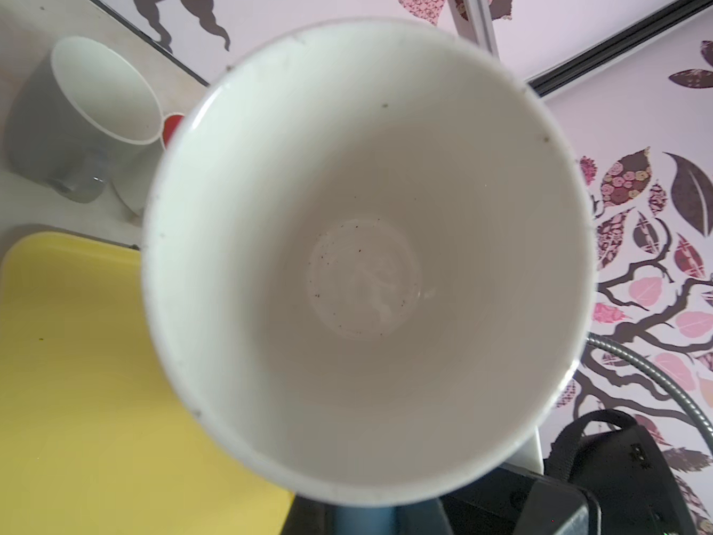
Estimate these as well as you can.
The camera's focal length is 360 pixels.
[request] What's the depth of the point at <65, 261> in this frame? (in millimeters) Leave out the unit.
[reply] 295
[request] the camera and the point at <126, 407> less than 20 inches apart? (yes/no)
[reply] yes
